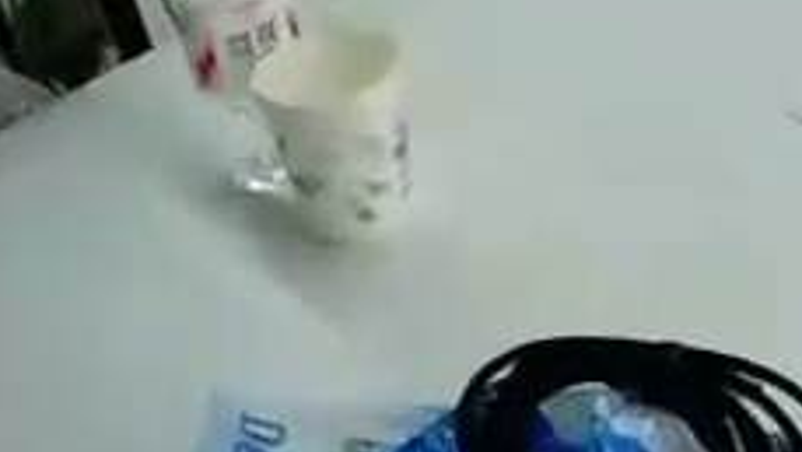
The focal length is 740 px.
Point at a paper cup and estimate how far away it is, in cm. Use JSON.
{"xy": [330, 131], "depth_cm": 29.0}
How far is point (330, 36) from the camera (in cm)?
33.1
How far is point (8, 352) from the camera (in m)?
0.322
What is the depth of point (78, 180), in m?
0.433
